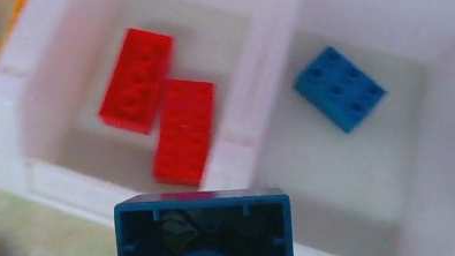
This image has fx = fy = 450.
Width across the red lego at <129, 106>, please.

Approximately 3.4 cm.

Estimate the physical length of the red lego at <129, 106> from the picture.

My estimate is 6.5 cm.

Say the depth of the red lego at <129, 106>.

Close to 28.3 cm.

